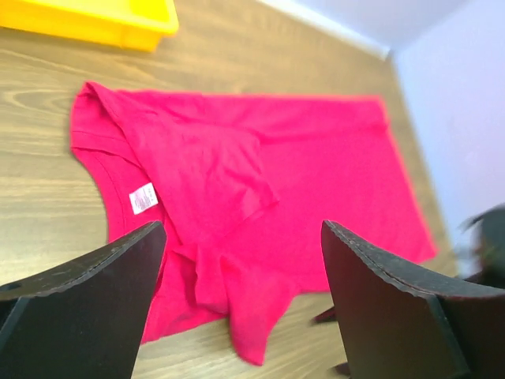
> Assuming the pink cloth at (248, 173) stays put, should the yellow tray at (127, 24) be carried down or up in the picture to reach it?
down
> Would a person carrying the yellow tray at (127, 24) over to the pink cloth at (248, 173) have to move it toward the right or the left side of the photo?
right
